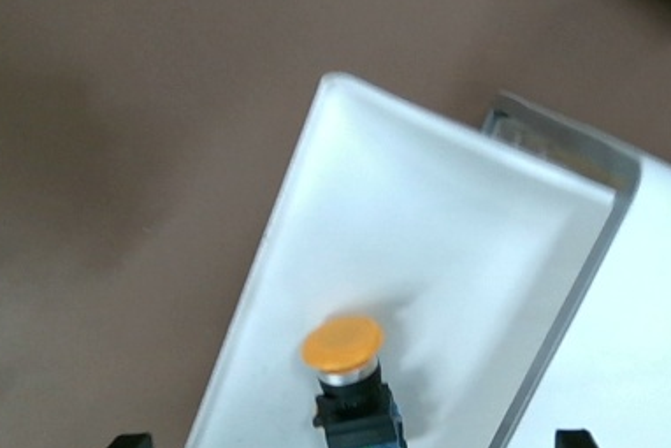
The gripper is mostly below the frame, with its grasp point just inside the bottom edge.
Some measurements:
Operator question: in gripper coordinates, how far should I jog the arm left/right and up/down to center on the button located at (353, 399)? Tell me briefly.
Move the gripper 0.9 cm left and 5.3 cm down.
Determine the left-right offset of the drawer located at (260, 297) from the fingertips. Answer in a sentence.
Taken left-right from the claw, the drawer located at (260, 297) is located 5.5 cm left.
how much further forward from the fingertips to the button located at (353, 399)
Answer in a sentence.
To be level with the button located at (353, 399), the gripper must still advance 14.6 cm.
